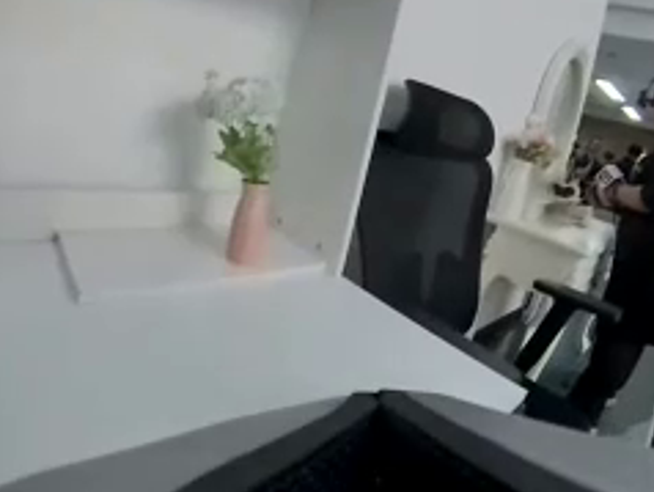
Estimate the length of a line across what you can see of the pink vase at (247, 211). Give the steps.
Actual size ≈ 13.6 cm
Opposite edges: (247, 182), (247, 267)
Apparent size = 267 - 182 = 85 px
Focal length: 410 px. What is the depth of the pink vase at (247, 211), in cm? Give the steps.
Depth = focal length * actual size / apparent size = 410 * 13.6 / 85 = 65.6 cm
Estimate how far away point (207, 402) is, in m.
0.35
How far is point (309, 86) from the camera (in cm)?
77.1
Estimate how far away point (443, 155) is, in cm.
111.3
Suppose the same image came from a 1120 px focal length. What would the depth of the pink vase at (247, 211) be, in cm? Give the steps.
Depth = focal length * actual size / apparent size = 1120 * 13.6 / 85 = 179.2 cm
